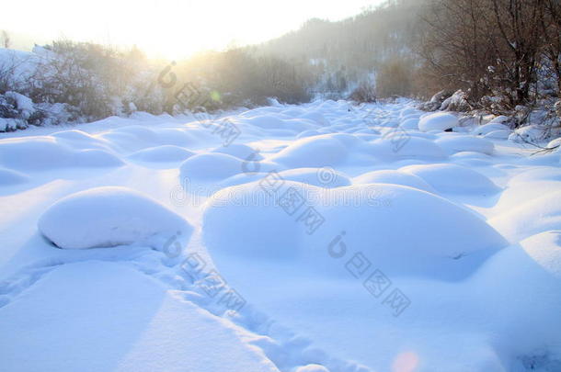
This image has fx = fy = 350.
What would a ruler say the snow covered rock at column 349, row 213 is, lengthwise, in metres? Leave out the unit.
2.20

